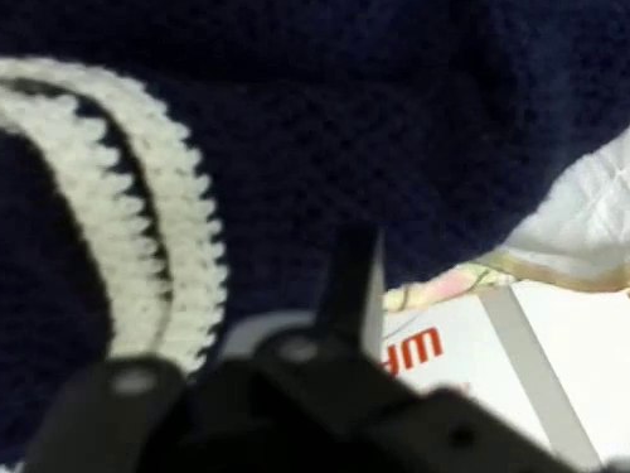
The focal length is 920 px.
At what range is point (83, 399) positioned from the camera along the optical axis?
0.110 m

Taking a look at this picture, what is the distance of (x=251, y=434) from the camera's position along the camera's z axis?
4.54 inches

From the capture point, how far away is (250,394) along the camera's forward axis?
0.383 feet

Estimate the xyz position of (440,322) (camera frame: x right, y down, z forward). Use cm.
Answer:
(10.9, 7.4, 80.1)

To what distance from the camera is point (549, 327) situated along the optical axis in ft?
2.557

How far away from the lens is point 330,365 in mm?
115

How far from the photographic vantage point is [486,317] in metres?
0.795

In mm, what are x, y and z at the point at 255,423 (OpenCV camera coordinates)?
(-7, 22, 115)

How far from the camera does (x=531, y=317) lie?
0.786 metres

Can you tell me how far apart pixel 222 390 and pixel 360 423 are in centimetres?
2.7

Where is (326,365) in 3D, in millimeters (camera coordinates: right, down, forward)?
(2, 15, 115)

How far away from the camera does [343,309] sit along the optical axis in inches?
5.09

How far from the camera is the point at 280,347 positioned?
0.118 metres
